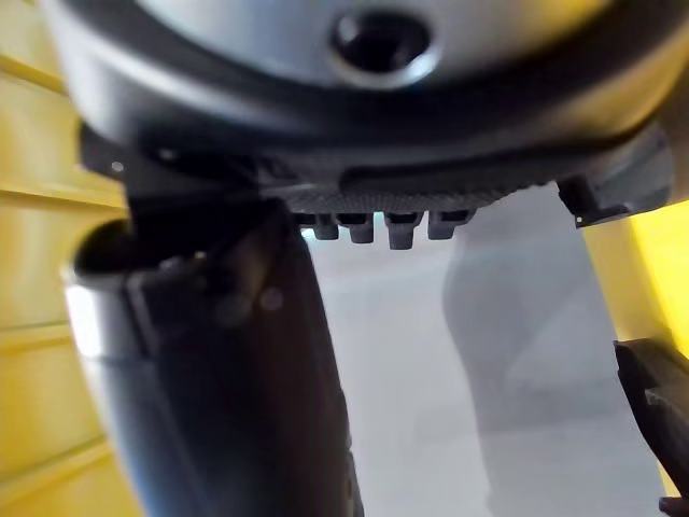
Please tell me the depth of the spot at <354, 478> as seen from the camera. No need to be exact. Its depth is about 9cm.
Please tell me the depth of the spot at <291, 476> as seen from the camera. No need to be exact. Its depth is about 7cm.
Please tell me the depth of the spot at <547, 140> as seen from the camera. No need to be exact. Its depth is about 6cm.
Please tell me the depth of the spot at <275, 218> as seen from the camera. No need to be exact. Its depth is about 7cm.
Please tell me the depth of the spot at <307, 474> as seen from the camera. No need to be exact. Its depth is about 7cm.
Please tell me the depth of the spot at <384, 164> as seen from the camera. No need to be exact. Its depth is about 6cm.
